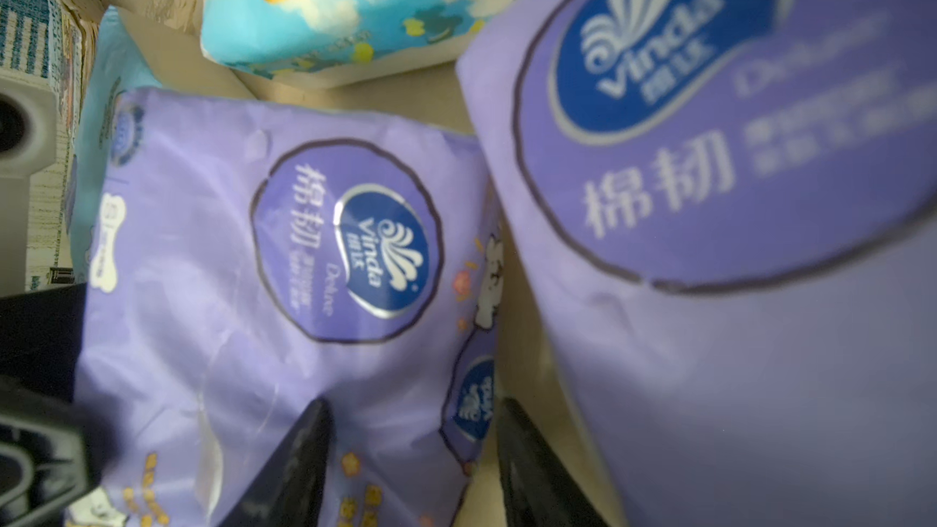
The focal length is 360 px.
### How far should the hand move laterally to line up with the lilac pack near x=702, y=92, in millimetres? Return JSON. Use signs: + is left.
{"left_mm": -36}

